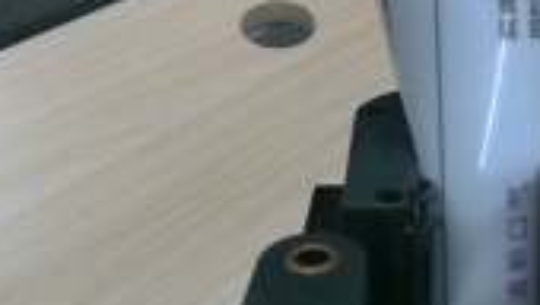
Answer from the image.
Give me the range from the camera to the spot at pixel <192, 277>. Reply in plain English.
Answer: The spot at pixel <192, 277> is at a depth of 33.9 centimetres.
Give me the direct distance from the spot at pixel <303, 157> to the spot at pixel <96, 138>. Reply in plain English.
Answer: The 3D distance between the spot at pixel <303, 157> and the spot at pixel <96, 138> comes to 11.1 centimetres.
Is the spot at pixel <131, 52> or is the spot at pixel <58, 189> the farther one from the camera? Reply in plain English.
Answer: In terms of distance to the camera, between the spot at pixel <131, 52> and the spot at pixel <58, 189> the larger belongs to the spot at pixel <131, 52>.
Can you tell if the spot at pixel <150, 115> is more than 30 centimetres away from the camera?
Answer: Yes
